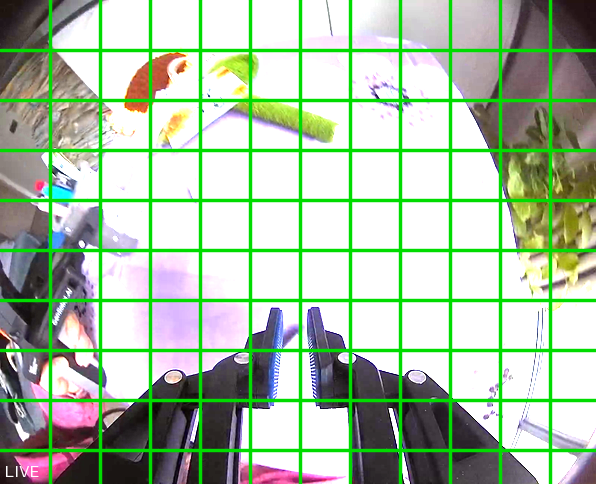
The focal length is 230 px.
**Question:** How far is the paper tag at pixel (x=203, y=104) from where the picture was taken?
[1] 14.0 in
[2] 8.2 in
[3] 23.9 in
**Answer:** 2

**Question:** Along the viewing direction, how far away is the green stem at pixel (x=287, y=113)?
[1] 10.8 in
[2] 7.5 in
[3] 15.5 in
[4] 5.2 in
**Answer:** 2

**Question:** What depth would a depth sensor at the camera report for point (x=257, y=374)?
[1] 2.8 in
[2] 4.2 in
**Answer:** 1

